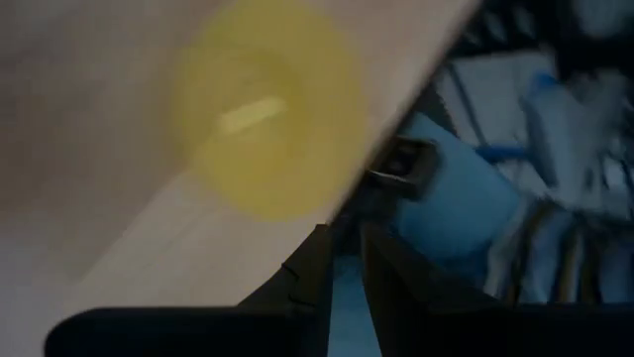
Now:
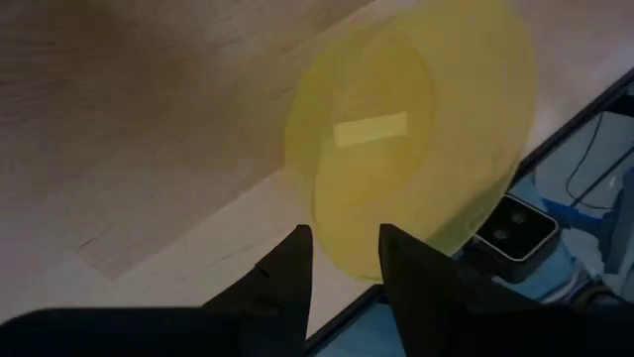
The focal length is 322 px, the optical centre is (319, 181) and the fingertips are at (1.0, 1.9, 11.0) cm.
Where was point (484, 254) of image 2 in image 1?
[389, 186]
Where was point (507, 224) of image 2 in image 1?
[397, 156]
